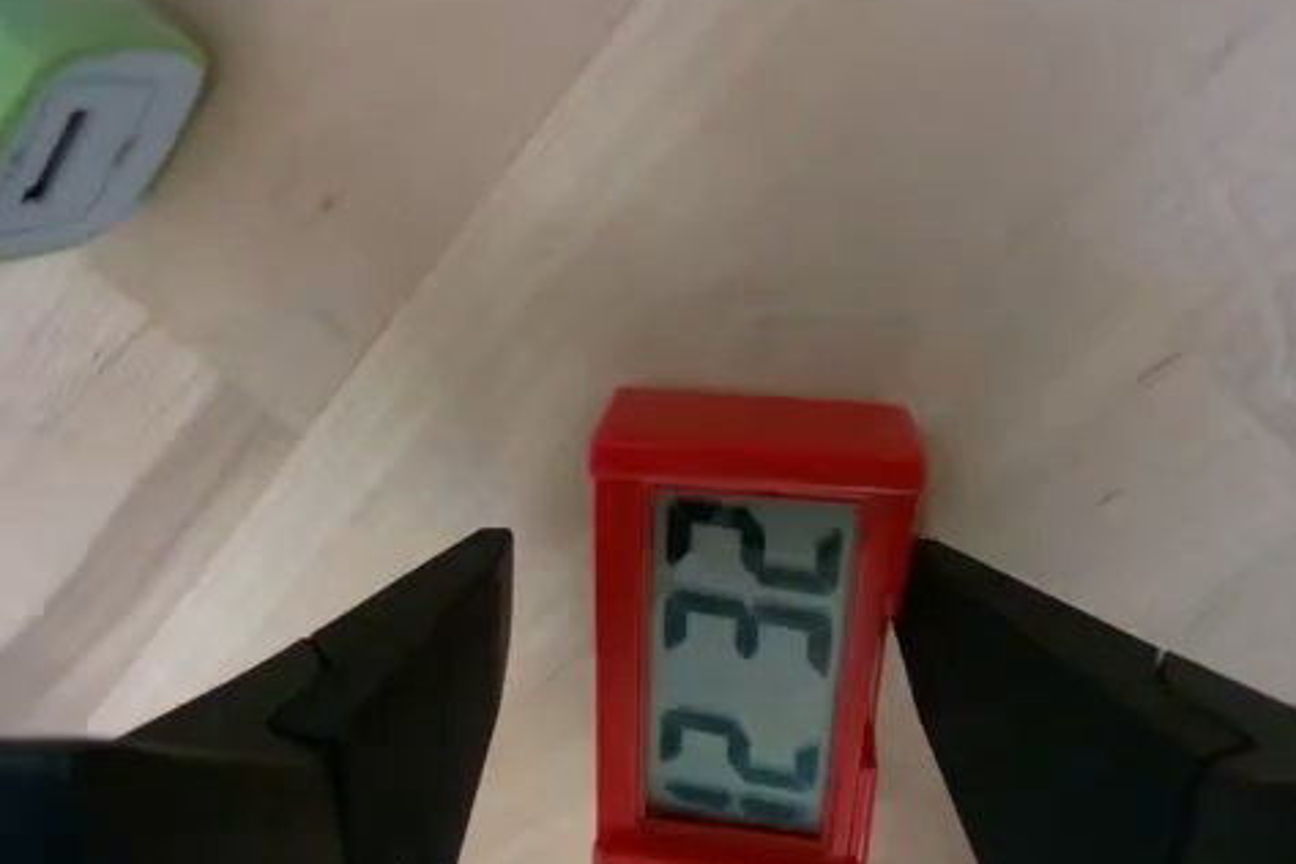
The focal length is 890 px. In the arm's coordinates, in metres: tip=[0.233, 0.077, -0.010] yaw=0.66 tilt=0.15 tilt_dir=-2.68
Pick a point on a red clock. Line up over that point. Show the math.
Red clock: at (756, 638)
Where the gripper would land: (702, 570)
Gap right in the image ~ 0.006 m
Gap up in the image ~ -0.004 m
Image right, in the arm's axes = (cos(yaw), sin(yaw)) = (cos(0.66), sin(0.66)) = (0.790, 0.613)
Image up, in the arm's axes = (-sin(yaw), cos(yaw)) = (-0.613, 0.790)
Move = gap right * image right + gap up * image up = 0.006 * (0.790, 0.613) + (-0.004) * (-0.613, 0.790) = (0.007, 0.001) m
Goal = tip + move = (0.233, 0.077) + (0.007, 0.001) = (0.240, 0.078) m
Length of the move = sqrt(0.007**2 + 0.001**2) = 0.007 m
Lined up before moving (within 0.02 m)? 0.007 < 0.02, so yes
